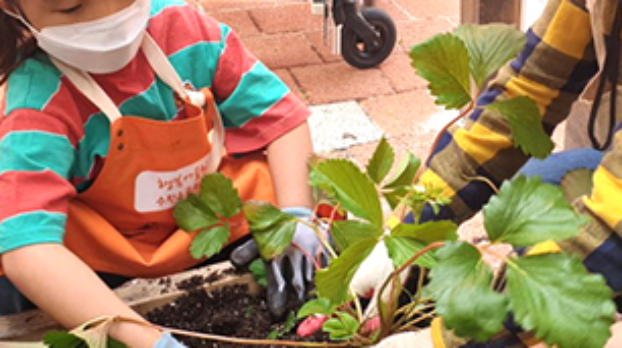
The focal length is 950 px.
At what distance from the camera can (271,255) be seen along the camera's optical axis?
121 centimetres

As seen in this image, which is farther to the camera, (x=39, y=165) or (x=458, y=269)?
(x=39, y=165)

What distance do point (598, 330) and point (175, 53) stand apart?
85 cm

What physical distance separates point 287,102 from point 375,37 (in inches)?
52.8

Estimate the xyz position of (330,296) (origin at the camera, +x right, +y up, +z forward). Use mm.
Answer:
(22, -137, 1068)

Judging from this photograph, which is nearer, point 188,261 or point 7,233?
point 7,233

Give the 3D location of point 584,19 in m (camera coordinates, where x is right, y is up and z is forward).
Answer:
(0.39, 0.22, 1.32)

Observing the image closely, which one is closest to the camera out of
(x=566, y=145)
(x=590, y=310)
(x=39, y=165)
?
(x=590, y=310)

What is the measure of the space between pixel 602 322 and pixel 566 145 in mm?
1244

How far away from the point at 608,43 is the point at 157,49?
0.64 metres

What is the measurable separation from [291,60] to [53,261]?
1.80m

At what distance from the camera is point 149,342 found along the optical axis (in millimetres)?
1226

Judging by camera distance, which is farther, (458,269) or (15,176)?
(15,176)

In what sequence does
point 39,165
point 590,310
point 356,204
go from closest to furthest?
1. point 590,310
2. point 356,204
3. point 39,165

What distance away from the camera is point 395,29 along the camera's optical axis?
286 cm

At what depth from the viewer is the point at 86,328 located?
1.19m

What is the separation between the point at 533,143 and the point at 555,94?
20cm

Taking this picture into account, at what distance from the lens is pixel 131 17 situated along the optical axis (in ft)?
4.33

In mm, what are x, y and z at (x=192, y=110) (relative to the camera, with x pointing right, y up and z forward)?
(-178, 95, 1442)

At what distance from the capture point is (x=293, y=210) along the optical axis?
1.43m

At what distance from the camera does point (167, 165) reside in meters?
1.41

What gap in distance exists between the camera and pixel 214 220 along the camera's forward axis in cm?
131

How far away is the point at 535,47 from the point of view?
53.9 inches
